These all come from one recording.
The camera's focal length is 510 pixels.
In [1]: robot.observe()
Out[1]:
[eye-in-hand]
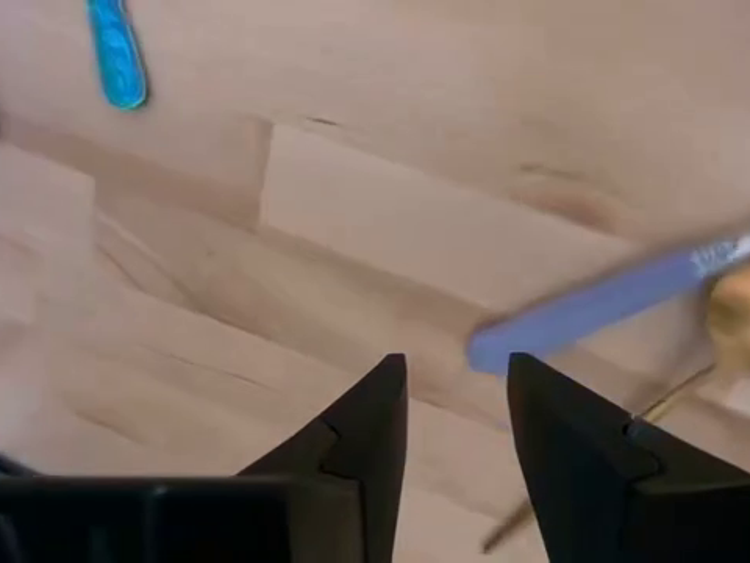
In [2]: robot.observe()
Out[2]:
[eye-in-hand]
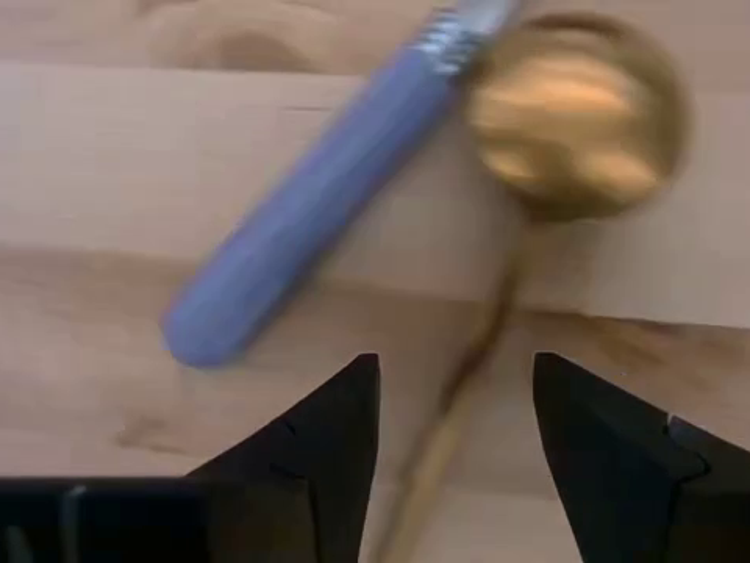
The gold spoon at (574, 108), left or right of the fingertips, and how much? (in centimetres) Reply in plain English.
My estimate is 1.7 centimeters to the right.
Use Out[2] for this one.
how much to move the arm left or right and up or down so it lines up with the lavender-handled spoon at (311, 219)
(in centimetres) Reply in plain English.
Shift it 3.2 centimeters to the left and 3.1 centimeters up.
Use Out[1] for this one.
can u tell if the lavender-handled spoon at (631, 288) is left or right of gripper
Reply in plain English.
Hmm, right.
